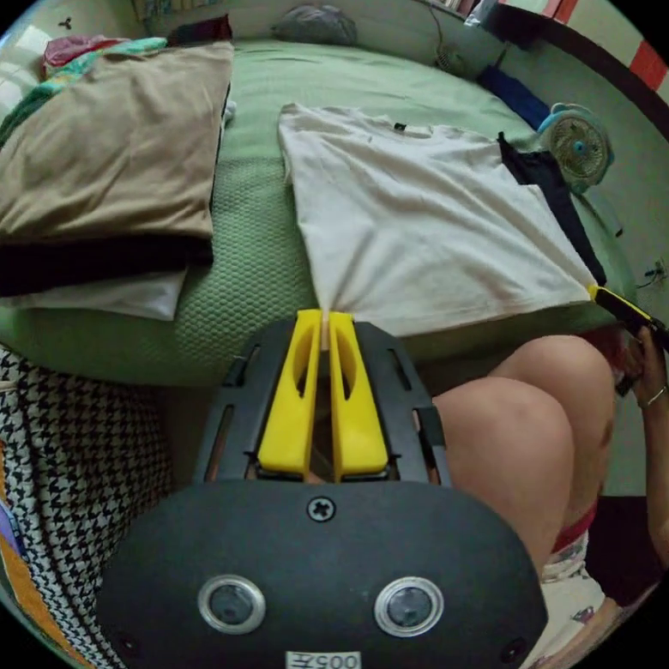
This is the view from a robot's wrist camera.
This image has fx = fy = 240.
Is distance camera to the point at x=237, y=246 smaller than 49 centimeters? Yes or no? Yes
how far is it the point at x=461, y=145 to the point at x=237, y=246 49.5 centimeters
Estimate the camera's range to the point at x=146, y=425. 44.9 centimeters
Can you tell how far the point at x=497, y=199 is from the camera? 33.6 centimeters
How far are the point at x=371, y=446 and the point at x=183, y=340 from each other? 23.5 centimeters
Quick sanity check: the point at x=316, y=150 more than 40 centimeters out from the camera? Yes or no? No
